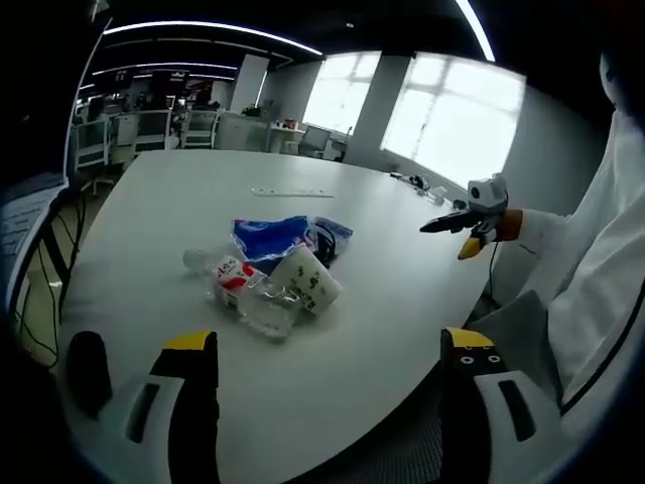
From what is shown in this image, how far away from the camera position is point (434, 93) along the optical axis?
2.122 meters

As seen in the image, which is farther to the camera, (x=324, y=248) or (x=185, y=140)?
(x=185, y=140)

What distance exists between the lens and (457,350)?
77 millimetres

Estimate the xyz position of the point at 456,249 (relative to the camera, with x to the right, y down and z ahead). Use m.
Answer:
(0.481, 0.035, 0.702)

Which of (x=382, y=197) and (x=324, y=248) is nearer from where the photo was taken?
(x=324, y=248)

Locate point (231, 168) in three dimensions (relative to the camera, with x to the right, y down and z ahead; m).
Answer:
(-0.368, -0.269, 0.711)

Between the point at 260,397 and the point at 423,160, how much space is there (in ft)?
9.763

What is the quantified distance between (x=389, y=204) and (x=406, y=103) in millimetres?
2578

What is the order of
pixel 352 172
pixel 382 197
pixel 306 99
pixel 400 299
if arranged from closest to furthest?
1. pixel 400 299
2. pixel 382 197
3. pixel 352 172
4. pixel 306 99

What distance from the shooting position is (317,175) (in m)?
0.945

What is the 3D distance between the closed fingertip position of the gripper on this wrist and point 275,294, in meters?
0.139

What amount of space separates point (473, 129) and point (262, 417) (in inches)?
115.67

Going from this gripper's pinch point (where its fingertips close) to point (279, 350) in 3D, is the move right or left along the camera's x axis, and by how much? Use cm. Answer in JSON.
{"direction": "left", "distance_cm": 5.6}

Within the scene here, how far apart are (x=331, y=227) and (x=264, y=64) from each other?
620.1 centimetres

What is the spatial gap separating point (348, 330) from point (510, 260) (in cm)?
247.6

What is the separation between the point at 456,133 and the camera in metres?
2.076

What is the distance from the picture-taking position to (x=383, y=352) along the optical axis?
0.854ft

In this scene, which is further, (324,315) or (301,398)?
(324,315)

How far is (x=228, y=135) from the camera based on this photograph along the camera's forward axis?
1440 mm

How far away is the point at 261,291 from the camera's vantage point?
0.238m

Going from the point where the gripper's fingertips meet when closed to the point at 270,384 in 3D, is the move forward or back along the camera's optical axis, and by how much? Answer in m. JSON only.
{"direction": "forward", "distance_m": 0.058}

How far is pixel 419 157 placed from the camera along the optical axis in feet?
8.372

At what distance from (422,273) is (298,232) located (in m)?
0.317

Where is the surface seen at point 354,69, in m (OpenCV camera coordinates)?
(0.480, -3.235, 3.042)

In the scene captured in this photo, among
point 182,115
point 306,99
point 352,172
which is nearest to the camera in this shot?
point 352,172

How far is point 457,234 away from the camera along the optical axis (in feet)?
2.917

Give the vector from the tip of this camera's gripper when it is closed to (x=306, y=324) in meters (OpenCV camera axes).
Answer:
(-0.027, 0.062, 0.145)
